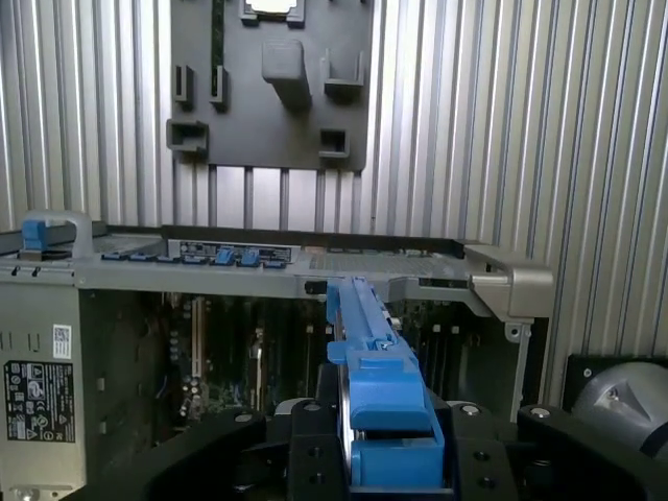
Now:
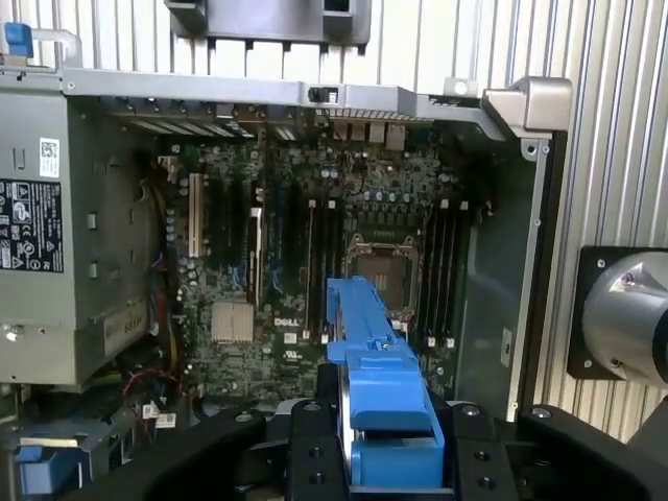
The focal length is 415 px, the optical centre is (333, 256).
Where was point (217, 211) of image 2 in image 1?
[219, 332]
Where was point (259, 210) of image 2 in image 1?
[259, 350]
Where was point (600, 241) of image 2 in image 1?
[587, 350]
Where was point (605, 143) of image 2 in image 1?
[592, 259]
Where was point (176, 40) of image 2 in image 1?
[179, 165]
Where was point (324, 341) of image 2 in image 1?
hidden
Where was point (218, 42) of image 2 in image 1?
[219, 167]
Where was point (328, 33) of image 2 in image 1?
[325, 163]
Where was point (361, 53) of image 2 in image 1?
[357, 176]
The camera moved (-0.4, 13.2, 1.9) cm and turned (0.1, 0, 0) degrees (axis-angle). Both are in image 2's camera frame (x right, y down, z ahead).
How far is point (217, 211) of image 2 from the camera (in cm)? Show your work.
Match in image 1: (219, 332)
Lens distortion: small
With the camera's turn undone = (219, 332) rotated by (-0.1, 0, 0) degrees = (219, 333)
Disparity in y = 333 − 211 = 122 px
Pixels from centre = 333 − 256 = 77 px
Depth = (focal length × move down − pixels from centre × move ahead) / disparity = (415 × 13.2 − 77 × 1.9) / 122 = (5478 − 146.3) / 122 = 5331.7 / 122 = 43.7 cm
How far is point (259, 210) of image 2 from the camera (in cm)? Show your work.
Match in image 1: (259, 350)
Lens distortion: small
With the camera's turn undone = (259, 350) rotated by (-0.1, 0, 0) degrees = (259, 351)
Disparity in y = 351 − 210 = 141 px
Pixels from centre = 351 − 256 = 95 px
Depth = (focal length × move down − pixels from centre × move ahead) / disparity = (415 × 13.2 − 95 × 1.9) / 141 = (5478 − 180.5) / 141 = 5297.5 / 141 = 37.6 cm
